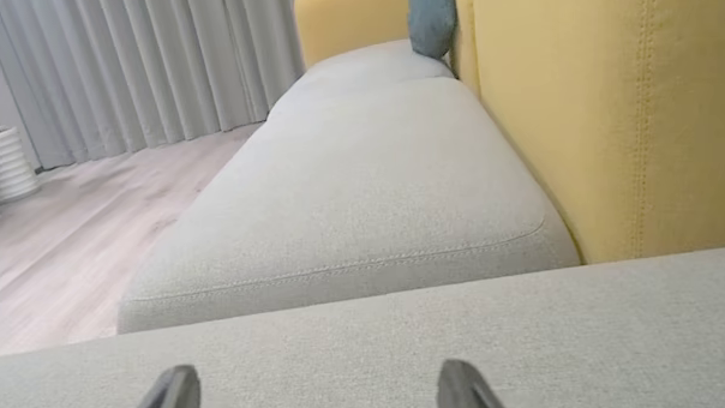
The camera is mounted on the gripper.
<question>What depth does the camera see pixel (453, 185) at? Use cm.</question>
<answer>About 78.1 cm</answer>
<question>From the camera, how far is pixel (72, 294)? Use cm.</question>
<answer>About 171.1 cm</answer>
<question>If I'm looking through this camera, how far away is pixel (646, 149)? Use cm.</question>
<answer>About 57.4 cm</answer>
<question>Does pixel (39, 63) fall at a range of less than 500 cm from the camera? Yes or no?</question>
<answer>Yes</answer>
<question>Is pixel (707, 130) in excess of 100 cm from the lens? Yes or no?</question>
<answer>No</answer>
